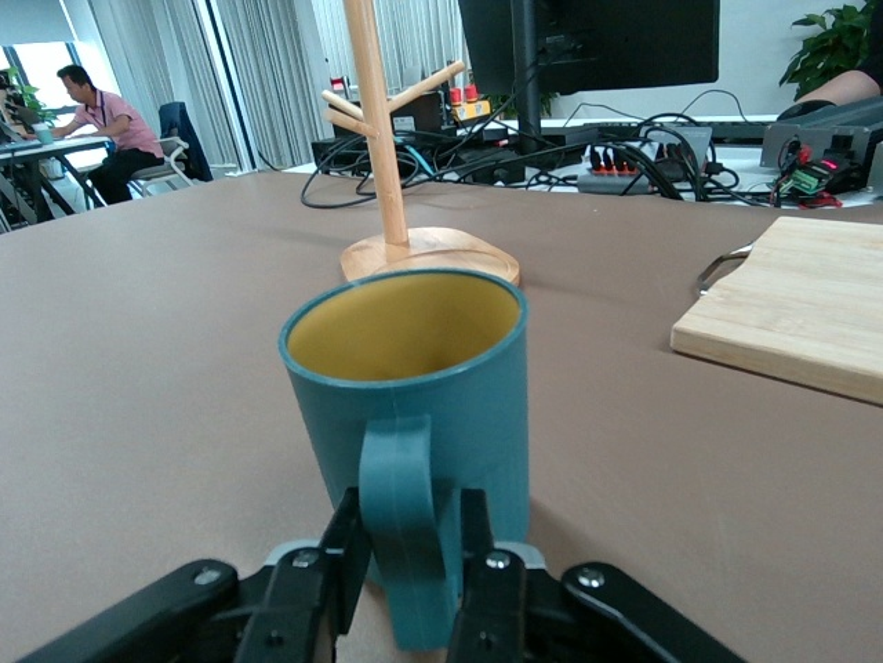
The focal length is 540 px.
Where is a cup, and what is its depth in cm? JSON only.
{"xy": [406, 362], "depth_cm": 21.8}
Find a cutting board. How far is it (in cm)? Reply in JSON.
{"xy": [795, 316], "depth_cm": 30.5}
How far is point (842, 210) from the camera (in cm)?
49.4
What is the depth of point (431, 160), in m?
0.89
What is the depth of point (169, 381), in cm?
35.8
